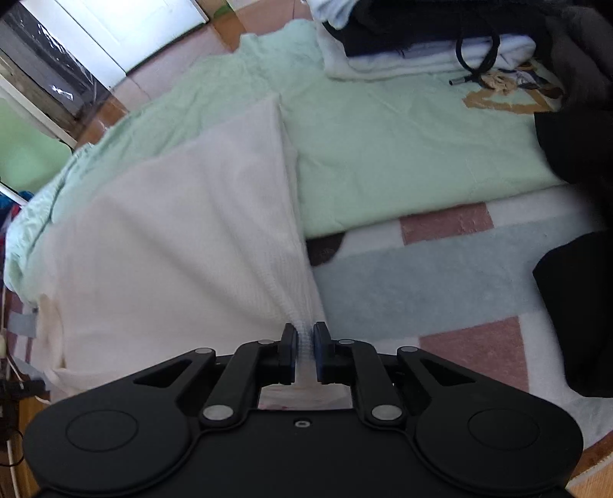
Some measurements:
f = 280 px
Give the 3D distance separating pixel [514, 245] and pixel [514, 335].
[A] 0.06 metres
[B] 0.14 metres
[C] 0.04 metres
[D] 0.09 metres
[A] 0.06 metres

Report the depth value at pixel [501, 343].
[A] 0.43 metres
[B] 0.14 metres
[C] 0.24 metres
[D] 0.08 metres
[B] 0.14 metres

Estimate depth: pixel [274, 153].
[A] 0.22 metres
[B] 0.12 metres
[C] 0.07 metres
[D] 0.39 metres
[A] 0.22 metres

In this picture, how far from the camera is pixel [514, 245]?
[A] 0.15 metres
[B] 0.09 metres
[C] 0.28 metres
[A] 0.15 metres

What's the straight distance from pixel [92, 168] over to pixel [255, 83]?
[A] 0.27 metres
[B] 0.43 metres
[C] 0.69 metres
[B] 0.43 metres

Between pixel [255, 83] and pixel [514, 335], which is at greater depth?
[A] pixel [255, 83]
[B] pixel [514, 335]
[A] pixel [255, 83]

